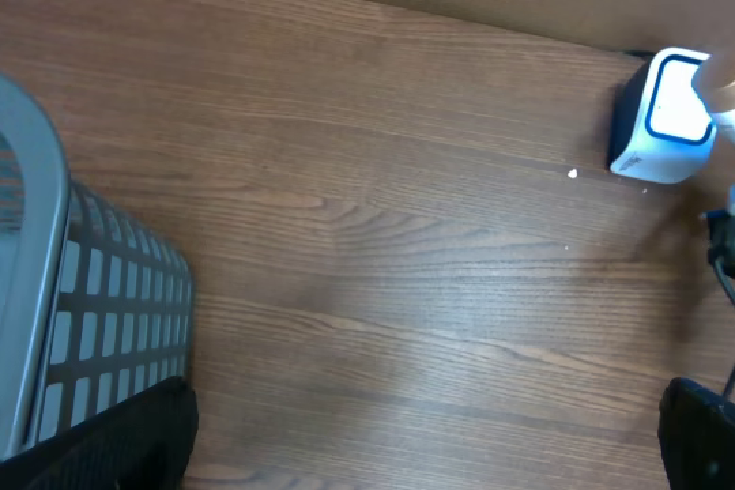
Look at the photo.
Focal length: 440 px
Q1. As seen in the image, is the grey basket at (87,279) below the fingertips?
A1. No.

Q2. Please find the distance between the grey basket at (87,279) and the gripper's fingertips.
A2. 23 cm.

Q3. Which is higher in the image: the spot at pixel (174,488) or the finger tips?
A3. The finger tips.

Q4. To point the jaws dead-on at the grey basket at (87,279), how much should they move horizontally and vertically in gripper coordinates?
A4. 18 cm to the left, 5 cm down.

